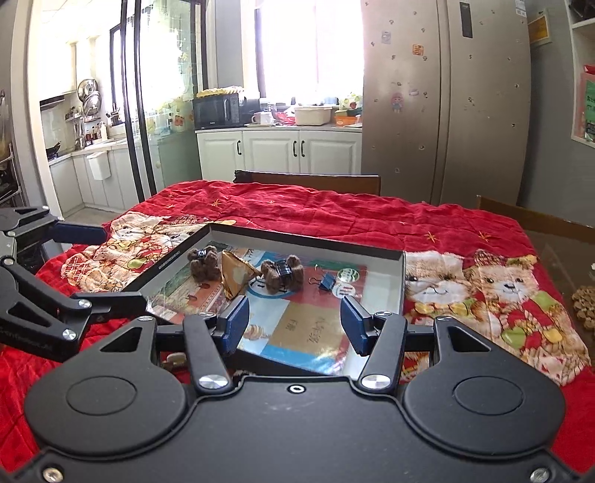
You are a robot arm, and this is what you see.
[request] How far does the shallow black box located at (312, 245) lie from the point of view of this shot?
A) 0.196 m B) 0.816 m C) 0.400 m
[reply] C
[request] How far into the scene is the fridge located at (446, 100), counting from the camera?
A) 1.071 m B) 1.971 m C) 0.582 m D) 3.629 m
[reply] A
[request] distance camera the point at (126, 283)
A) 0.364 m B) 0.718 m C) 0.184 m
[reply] A
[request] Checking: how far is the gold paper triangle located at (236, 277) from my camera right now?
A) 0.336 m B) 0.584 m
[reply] A
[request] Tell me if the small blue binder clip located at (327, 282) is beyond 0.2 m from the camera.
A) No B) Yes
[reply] B
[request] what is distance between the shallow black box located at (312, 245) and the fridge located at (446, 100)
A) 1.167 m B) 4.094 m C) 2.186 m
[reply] A
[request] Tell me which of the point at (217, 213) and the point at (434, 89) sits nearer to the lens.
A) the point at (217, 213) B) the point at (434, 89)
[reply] A
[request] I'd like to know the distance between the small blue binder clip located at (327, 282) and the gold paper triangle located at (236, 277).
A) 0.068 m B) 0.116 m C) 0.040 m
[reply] B
